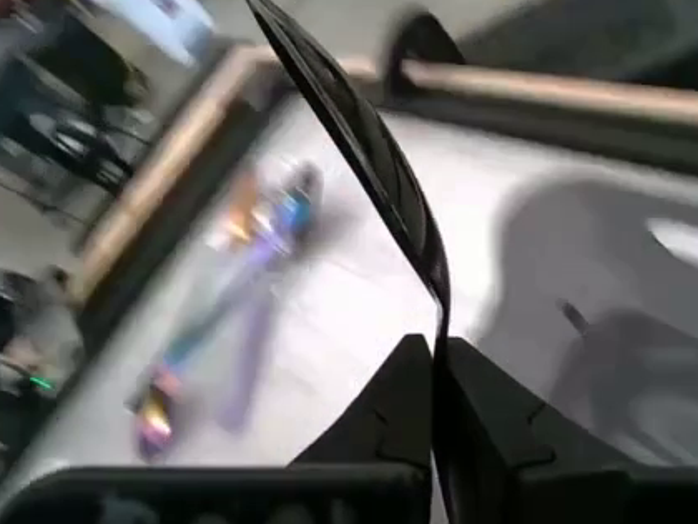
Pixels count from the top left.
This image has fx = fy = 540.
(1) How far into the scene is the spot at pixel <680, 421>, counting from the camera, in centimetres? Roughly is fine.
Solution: The depth of the spot at pixel <680, 421> is 19 centimetres.
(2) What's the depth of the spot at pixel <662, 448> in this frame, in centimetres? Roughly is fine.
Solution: The camera is separated from the spot at pixel <662, 448> by 19 centimetres.
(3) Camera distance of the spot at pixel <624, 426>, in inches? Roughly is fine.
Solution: In camera coordinates, the spot at pixel <624, 426> has a depth of 8 inches.
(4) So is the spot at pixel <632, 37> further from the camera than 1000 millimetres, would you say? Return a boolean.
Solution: false
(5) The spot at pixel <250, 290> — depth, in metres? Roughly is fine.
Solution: The camera is separated from the spot at pixel <250, 290> by 0.38 metres.
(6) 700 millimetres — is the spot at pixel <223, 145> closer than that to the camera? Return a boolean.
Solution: true
